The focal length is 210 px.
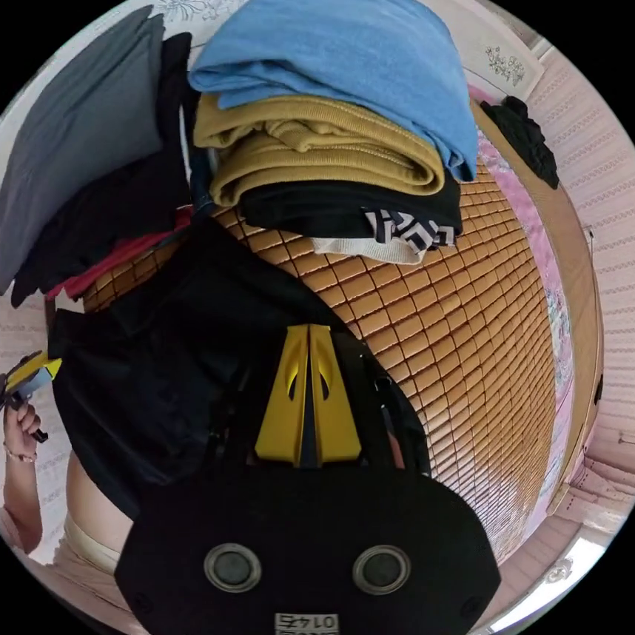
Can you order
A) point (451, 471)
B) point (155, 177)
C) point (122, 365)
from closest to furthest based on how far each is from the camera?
point (155, 177) < point (122, 365) < point (451, 471)

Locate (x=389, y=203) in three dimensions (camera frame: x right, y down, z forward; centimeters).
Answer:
(5.8, -9.0, 14.6)

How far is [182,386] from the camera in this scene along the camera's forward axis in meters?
0.17

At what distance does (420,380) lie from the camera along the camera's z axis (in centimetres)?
23.0

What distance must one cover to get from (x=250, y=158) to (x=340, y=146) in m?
0.07

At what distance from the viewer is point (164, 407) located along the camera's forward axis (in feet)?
0.52

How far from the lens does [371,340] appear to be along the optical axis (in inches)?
8.88

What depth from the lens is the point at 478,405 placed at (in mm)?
245

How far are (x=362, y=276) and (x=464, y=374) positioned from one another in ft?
0.65

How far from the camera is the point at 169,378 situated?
165mm

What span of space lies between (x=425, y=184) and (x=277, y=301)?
0.17 m

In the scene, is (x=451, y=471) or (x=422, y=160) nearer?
(x=422, y=160)

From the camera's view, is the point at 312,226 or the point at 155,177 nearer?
the point at 155,177

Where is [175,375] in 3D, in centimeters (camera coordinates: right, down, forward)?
(-13.7, 5.5, 16.6)

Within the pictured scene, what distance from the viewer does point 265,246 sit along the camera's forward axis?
21.6 centimetres

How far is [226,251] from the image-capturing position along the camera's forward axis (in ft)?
0.65

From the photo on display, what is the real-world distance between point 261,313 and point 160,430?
161 mm

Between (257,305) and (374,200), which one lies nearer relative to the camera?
(374,200)

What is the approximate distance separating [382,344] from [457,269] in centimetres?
16.1

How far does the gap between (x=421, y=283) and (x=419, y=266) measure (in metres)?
0.02

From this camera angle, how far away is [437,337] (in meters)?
0.24

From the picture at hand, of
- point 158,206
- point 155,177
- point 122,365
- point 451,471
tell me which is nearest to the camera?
point 155,177

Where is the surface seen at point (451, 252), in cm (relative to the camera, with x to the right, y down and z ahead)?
(18.9, -9.3, 25.3)
